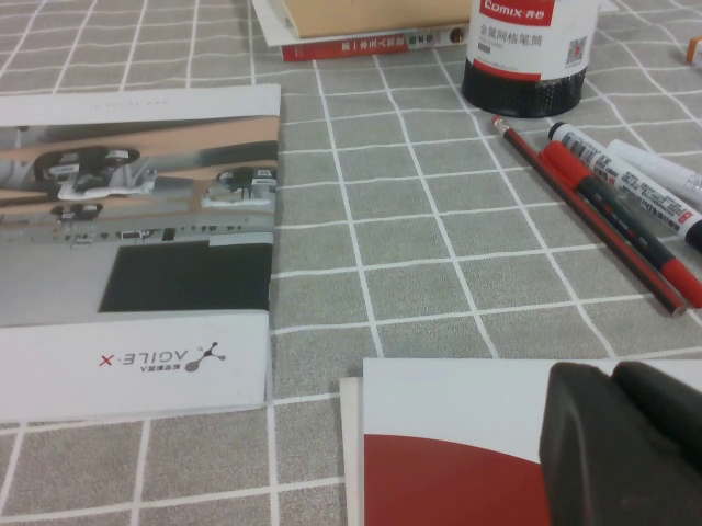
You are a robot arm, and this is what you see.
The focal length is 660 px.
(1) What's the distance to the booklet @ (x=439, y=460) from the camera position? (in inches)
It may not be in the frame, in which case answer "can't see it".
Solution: 9.6
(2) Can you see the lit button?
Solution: no
